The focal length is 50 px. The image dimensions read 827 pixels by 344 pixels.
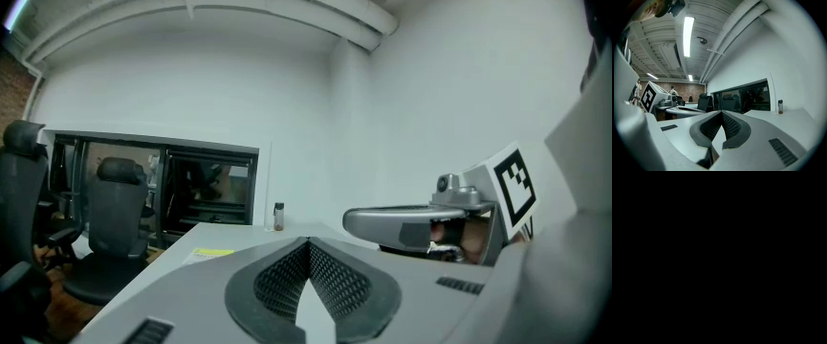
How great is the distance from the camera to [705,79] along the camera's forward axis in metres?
4.395

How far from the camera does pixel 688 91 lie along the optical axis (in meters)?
3.874

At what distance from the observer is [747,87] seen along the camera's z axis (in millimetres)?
1389

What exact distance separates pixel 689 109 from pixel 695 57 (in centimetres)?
267.1

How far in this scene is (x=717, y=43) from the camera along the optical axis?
3.549 feet

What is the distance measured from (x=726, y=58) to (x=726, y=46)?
805mm

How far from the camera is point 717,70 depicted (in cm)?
270.9

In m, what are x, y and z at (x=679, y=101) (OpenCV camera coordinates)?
(-1.292, 0.476, 1.220)

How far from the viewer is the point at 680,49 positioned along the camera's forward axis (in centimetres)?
124.1

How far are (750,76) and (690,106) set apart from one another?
210.8 cm

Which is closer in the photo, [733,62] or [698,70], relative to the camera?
[733,62]

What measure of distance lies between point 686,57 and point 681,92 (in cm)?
305.2

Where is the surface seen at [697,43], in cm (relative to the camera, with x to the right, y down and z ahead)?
(-89.5, -153.0, 140.5)

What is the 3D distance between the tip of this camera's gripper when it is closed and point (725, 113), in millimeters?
21

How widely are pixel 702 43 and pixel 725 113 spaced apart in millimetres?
1613

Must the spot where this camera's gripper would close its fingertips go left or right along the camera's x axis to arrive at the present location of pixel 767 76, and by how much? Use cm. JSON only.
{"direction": "right", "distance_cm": 86.1}

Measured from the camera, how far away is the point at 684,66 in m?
2.201

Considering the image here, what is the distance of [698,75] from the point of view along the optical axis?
13.051ft

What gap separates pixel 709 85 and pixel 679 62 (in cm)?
255.1

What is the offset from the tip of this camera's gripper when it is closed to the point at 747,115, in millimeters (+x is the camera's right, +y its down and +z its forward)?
(442, 431, 599)

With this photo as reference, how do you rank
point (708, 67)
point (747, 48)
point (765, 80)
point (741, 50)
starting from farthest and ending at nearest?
point (708, 67) > point (741, 50) > point (747, 48) > point (765, 80)

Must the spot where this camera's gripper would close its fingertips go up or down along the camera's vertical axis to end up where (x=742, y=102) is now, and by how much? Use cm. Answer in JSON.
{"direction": "down", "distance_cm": 48.8}

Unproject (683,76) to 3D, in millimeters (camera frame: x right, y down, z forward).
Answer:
(-3165, -800, 3535)

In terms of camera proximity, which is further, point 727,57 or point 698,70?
point 698,70

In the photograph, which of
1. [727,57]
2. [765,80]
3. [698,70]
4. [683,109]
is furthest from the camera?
[698,70]

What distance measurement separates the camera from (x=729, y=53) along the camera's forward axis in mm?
1763
